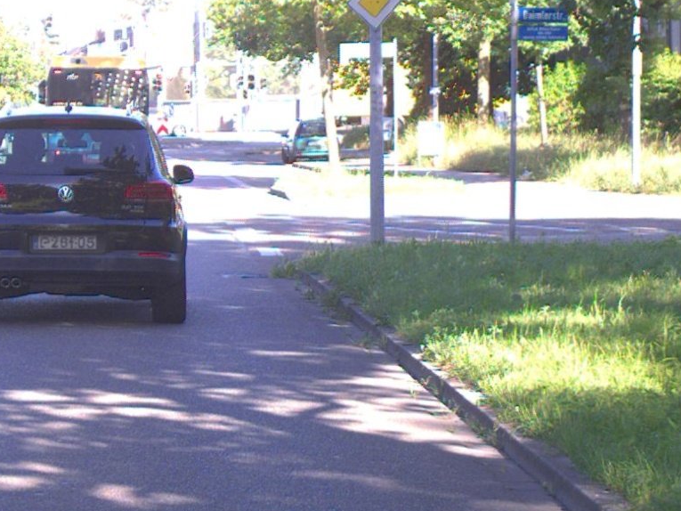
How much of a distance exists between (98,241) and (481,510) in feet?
33.3

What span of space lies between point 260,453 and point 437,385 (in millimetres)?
3883

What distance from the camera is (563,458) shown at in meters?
13.6

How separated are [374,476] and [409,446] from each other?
4.31ft

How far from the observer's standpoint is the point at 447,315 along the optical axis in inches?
833

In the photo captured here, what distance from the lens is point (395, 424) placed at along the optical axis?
1590 cm

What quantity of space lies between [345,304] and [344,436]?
36.1ft

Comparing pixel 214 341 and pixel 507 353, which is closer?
pixel 507 353

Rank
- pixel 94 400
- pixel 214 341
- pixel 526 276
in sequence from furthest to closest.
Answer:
pixel 526 276
pixel 214 341
pixel 94 400

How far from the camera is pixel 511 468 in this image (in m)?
14.0

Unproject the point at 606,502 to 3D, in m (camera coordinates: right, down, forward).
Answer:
(1.04, 0.96, 12.04)

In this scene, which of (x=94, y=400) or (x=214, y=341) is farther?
(x=214, y=341)

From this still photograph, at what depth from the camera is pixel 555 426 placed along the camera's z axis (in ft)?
46.6

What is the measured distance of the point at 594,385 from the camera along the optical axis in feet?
50.8

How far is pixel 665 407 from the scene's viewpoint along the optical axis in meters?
14.1

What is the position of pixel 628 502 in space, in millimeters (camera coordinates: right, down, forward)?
(1126, 960, 12062)

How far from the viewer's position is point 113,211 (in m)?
22.2

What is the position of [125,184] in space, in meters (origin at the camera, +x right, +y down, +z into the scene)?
(-1.57, -0.51, 22.18)

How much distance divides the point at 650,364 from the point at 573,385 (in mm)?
1321

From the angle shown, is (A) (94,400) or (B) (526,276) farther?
(B) (526,276)

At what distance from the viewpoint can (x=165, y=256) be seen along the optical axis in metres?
21.9

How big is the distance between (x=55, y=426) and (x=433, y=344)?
5.31 metres

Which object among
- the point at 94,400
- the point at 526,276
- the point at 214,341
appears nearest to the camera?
the point at 94,400
